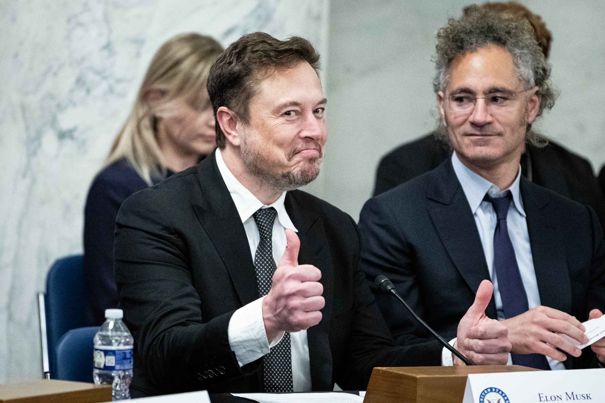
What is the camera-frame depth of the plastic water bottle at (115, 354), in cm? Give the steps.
Edge pixels: (114, 309), (112, 400)
Physical size across the line of sight ≈ 13.9 cm
Size in pixels = √((114 − 112)² + (400 − 309)²) = 91 px
Focal length ≈ 3270 px
Distance from the camera = focal length × physical size / size in pixels = 3270 × 13.9 / 91 = 499.5 cm
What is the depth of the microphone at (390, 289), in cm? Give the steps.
Edge pixels: (377, 277), (467, 365)
Physical size across the line of sight ≈ 19.4 cm
Size in pixels = √((467 − 377)² + (365 − 277)²) = 126 px
Distance from the camera = focal length × physical size / size in pixels = 3270 × 19.4 / 126 = 503.5 cm
